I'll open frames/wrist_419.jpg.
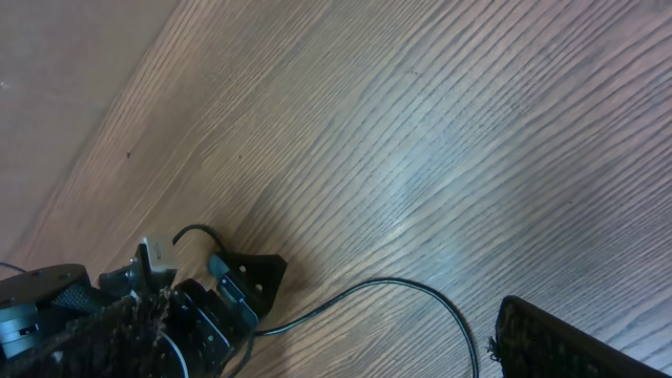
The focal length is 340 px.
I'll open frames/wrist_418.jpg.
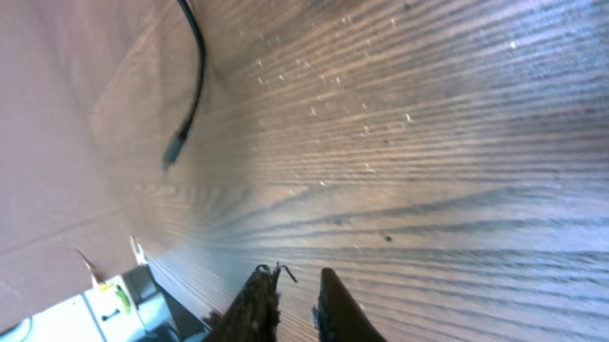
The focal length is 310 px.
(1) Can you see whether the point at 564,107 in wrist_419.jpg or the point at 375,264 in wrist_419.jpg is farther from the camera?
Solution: The point at 375,264 in wrist_419.jpg
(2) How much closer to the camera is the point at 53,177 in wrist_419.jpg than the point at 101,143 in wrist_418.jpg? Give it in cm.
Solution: 16.7 centimetres
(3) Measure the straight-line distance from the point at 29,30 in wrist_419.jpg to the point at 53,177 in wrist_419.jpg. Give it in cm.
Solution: 24.2 centimetres
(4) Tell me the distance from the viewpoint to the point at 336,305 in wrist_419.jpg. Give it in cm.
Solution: 34.8 centimetres
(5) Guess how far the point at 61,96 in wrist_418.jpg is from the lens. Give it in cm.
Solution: 69.4 centimetres
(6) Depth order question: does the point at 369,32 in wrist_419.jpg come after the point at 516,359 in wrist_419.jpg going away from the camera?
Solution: Yes
